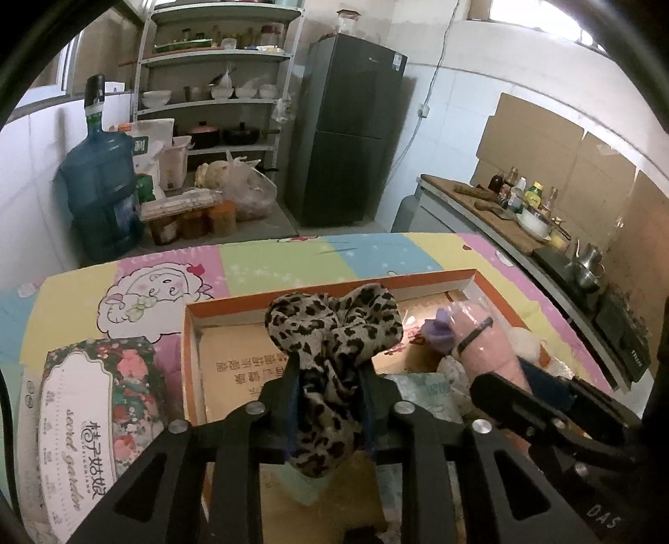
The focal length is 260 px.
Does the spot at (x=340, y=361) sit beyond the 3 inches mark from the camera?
yep

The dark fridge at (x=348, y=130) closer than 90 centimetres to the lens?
nope

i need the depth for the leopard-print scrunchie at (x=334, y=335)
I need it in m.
Roughly 0.112 metres from the viewpoint.

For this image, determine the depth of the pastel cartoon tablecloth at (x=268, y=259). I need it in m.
Somewhere near 0.262 metres.

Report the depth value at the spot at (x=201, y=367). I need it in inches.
Looks like 6.1 inches.

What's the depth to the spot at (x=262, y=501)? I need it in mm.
103 millimetres from the camera.

